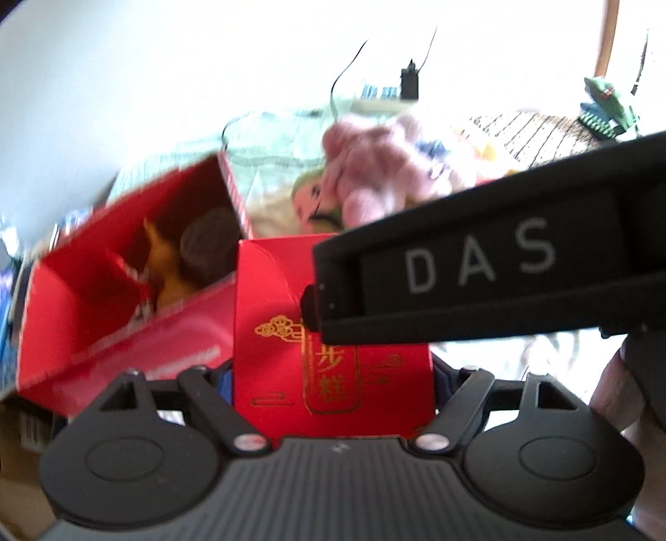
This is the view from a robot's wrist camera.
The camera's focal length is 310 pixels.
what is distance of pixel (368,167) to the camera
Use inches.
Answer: 11.4 inches, roughly.
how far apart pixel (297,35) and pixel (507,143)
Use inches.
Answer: Looks like 23.3 inches.
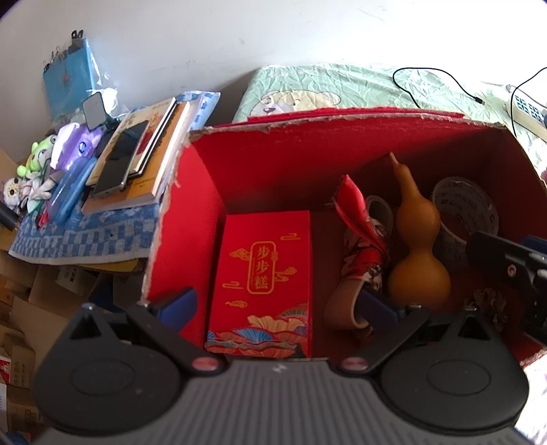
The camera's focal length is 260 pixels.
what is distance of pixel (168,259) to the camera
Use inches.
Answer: 5.8 inches, roughly.
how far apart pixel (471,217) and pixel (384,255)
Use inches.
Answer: Looks like 5.3 inches.
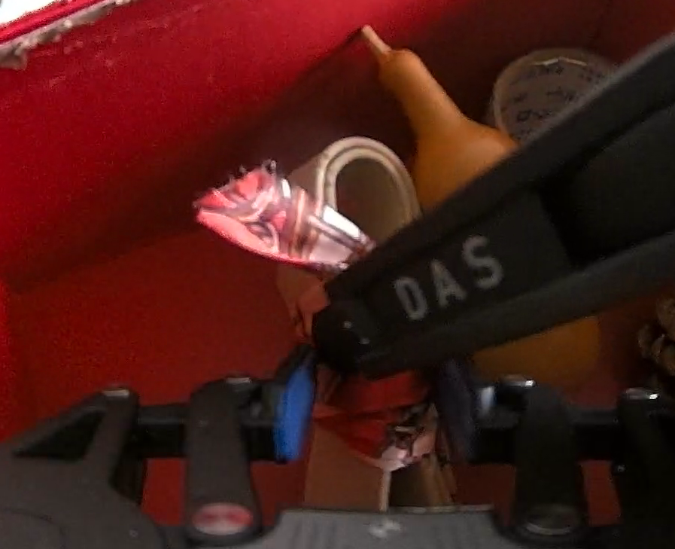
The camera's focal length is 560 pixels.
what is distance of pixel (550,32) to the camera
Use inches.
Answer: 9.0 inches, roughly.
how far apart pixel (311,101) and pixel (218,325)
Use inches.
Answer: Looks like 3.9 inches.
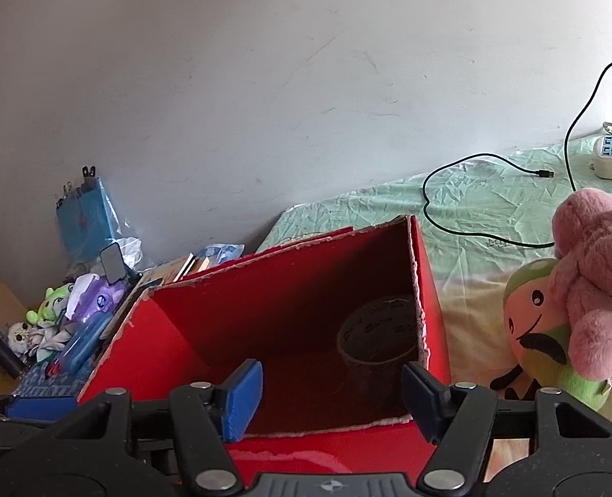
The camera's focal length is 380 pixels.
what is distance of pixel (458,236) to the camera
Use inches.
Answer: 18.7 inches, roughly.
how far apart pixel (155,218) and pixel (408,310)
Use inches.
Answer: Looks like 29.1 inches.
